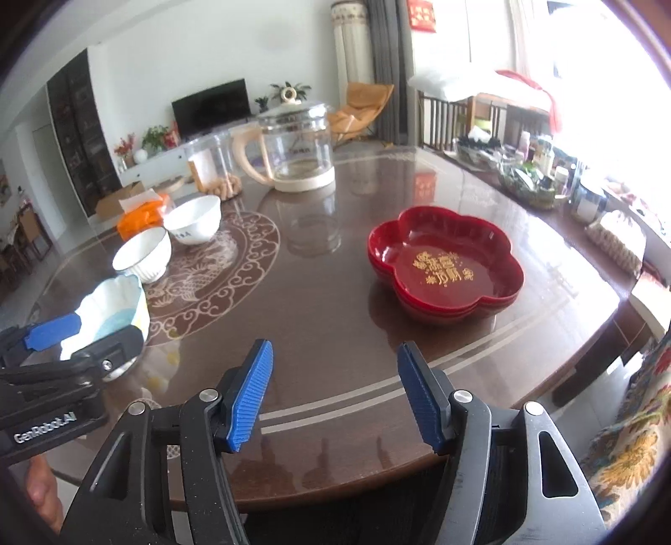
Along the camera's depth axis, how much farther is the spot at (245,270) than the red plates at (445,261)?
That's about 5.7 cm.

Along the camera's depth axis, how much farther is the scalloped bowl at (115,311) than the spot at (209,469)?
That's about 25.4 cm.

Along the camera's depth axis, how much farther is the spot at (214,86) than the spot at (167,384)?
That's about 181.3 cm.

